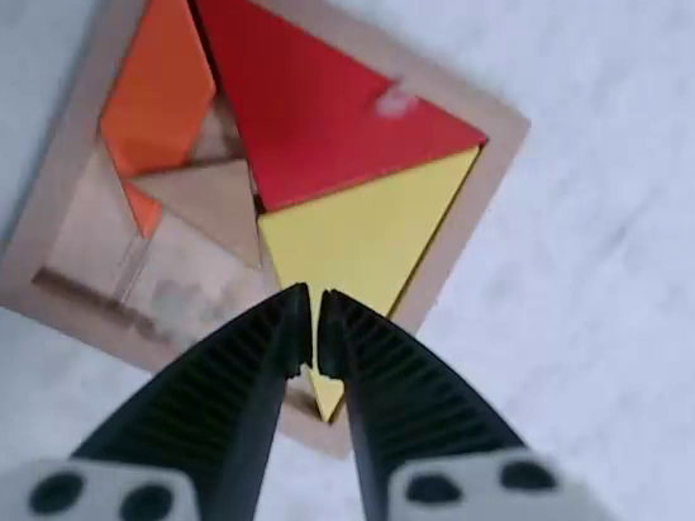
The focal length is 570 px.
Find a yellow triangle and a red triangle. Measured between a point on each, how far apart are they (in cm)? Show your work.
Yellow triangle: at (356, 241), depth: about 16.7 cm
Red triangle: at (317, 140), depth: about 16.0 cm
Difference in the image plane: about 3.1 cm
Depth difference = 16.7 - 16.0 = 0.7 cm
Total distance = sqrt(difference in the image plane^2 + depth difference^2) = sqrt(3.1^2 + 0.7^2) = 3.2 cm
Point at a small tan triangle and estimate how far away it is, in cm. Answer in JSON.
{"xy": [210, 197], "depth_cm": 16.2}
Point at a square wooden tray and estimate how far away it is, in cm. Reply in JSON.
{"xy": [27, 288], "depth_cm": 16.5}
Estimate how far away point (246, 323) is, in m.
0.110
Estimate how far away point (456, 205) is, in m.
0.167
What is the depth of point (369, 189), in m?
0.164
